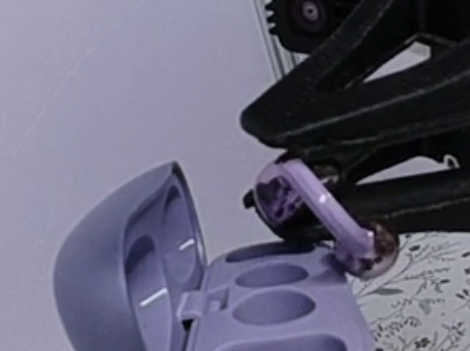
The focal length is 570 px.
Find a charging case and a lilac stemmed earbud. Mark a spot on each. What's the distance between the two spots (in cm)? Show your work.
Charging case: pixel (255, 336), depth ≈ 7.6 cm
Lilac stemmed earbud: pixel (367, 251), depth ≈ 9.9 cm
Offset in the image plane ≈ 2.0 cm
Depth offset = 9.9 - 7.6 = 2.3 cm
Distance = √(offset in the image plane² + depth offset²) = √(2.0² + 2.3²) = 3.0 cm
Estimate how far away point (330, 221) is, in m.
0.096
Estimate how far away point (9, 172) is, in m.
0.531
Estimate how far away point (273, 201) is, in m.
0.107
